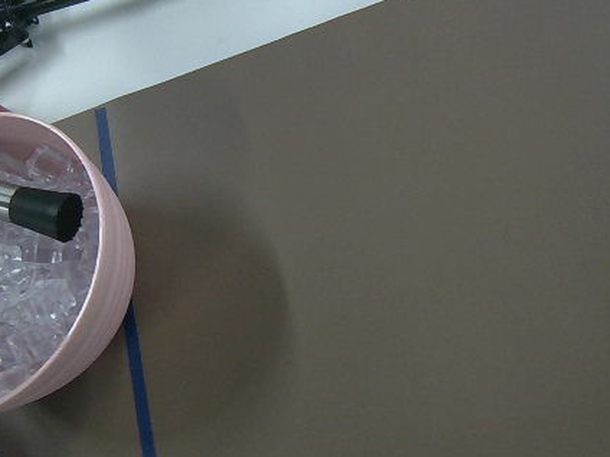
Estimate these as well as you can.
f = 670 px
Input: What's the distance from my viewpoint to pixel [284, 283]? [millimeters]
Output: 467
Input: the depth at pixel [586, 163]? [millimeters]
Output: 427
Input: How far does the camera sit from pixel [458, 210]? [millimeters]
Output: 445
